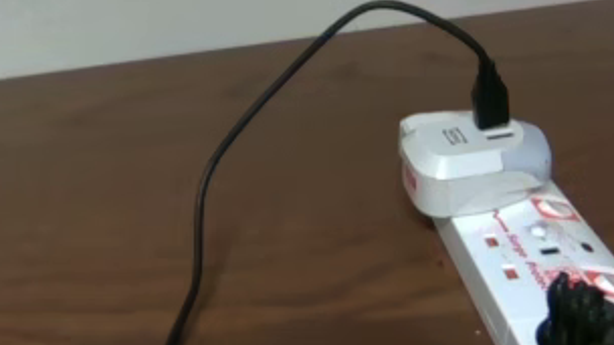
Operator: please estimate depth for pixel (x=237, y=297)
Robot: 0.349m
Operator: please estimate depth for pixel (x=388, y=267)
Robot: 0.363m
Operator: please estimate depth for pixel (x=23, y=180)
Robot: 0.451m
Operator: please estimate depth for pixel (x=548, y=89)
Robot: 0.509m
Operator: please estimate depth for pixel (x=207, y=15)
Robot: 0.591m
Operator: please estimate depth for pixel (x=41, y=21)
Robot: 0.571m
